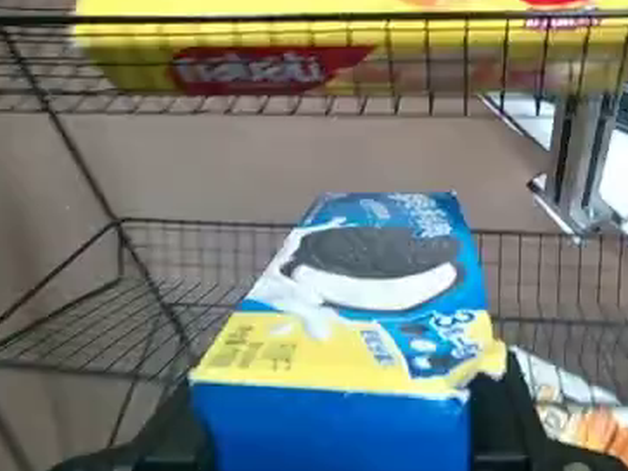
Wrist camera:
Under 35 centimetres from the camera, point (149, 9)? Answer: Yep
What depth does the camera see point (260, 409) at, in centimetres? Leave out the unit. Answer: 12.0
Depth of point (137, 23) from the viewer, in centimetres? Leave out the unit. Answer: 22.1
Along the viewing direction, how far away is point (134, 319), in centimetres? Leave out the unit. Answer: 64.1
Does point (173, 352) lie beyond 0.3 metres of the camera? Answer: Yep
